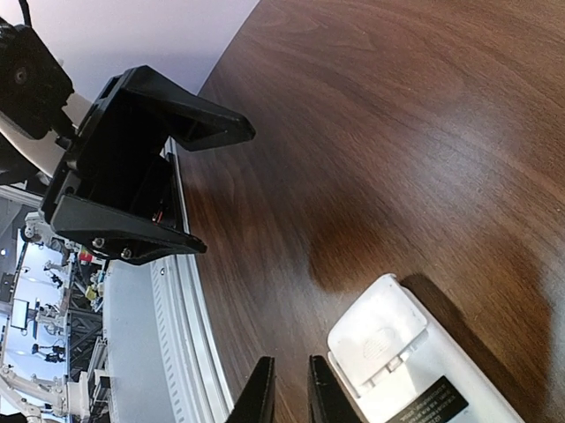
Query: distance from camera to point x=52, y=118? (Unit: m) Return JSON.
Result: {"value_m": 0.119}
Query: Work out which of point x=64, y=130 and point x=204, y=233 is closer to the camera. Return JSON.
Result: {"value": "point x=64, y=130"}
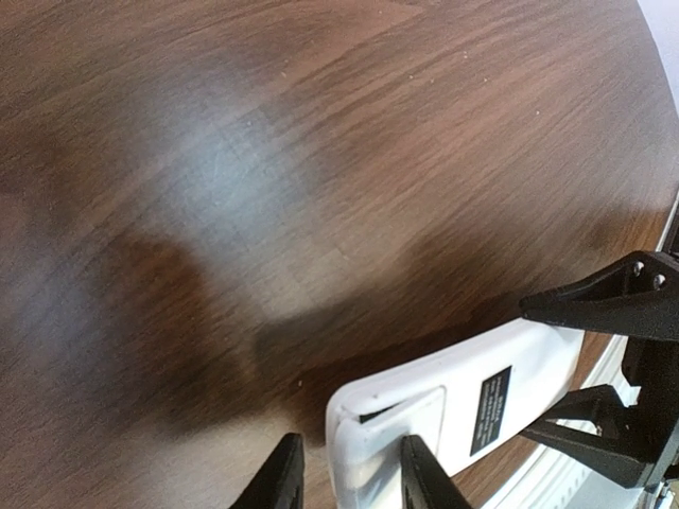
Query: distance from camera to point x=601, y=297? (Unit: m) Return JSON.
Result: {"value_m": 0.136}
